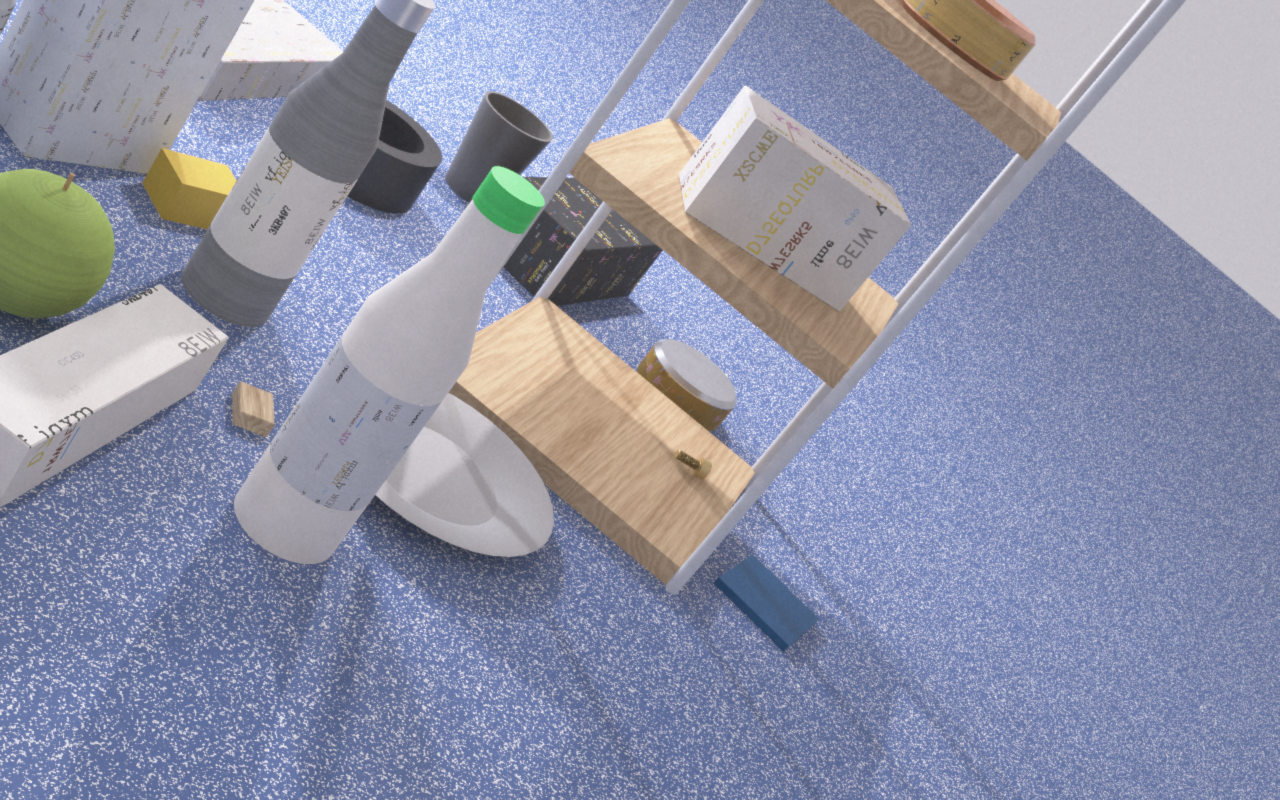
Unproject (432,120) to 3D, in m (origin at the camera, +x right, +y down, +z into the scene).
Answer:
(-0.199, -0.268, 1.418)

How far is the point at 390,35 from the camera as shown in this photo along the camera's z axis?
2.776 feet

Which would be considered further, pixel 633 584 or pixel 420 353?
pixel 633 584

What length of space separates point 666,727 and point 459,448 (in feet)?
0.75

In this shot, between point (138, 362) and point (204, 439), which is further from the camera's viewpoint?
point (204, 439)

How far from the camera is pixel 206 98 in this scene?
3.740 feet

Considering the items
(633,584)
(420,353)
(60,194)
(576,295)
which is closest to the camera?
(420,353)

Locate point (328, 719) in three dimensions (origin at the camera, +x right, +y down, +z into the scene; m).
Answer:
(-0.147, 0.151, 0.697)

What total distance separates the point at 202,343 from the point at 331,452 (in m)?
0.12

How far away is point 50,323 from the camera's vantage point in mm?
803

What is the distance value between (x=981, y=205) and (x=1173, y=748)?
1.854 ft

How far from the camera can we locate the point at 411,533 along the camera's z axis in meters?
0.86

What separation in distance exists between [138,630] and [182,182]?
1.252ft

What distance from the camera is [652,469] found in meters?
1.08

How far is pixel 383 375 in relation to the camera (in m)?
0.72

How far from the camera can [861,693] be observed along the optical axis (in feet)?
3.43

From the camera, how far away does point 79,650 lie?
2.089 ft
